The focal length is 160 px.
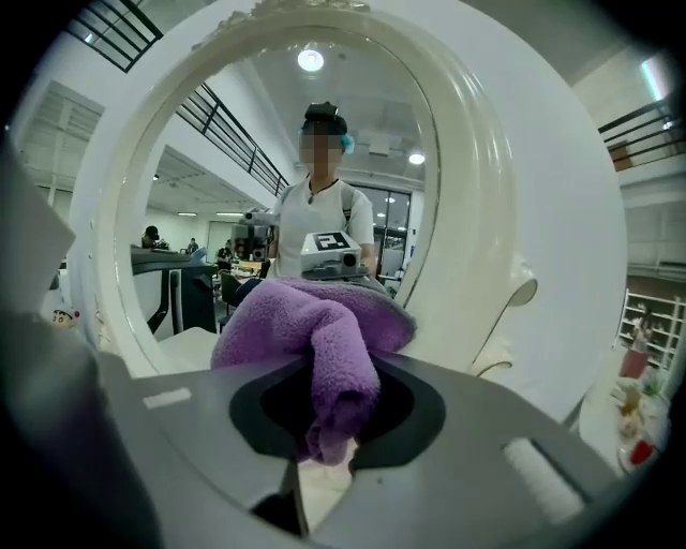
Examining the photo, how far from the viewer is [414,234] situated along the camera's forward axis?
6039 mm

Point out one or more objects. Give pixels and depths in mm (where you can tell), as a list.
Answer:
- glass (213,214)
- bunched cloth (312,321): 95 mm

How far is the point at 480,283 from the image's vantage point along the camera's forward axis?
0.087m

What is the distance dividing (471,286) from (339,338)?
90mm

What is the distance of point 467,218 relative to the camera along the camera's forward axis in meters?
0.091

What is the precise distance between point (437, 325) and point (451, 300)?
21 millimetres

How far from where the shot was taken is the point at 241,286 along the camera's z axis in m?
1.685

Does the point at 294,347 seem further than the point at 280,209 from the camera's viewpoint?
No

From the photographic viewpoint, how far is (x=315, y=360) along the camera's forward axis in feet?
0.251

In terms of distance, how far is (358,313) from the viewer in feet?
0.335

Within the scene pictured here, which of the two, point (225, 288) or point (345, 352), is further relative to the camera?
point (225, 288)

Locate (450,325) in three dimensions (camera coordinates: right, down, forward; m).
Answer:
(0.077, 0.040, 0.099)

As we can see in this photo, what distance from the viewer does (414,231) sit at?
6.033 meters

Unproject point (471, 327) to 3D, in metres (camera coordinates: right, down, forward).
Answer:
(0.089, 0.040, 0.091)

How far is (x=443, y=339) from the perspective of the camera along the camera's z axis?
101 mm

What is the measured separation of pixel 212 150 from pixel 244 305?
370.8 centimetres

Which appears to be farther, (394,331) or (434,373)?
(394,331)

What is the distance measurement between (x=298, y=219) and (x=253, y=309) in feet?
1.869
